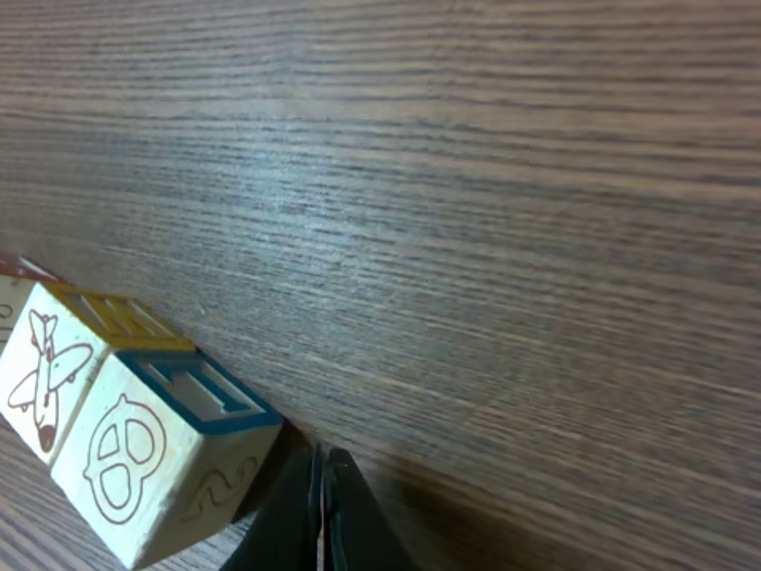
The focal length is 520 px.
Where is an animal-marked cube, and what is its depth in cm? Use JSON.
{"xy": [173, 433], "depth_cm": 9.3}
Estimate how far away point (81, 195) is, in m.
0.160
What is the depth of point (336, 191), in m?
0.120
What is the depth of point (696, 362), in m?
0.086
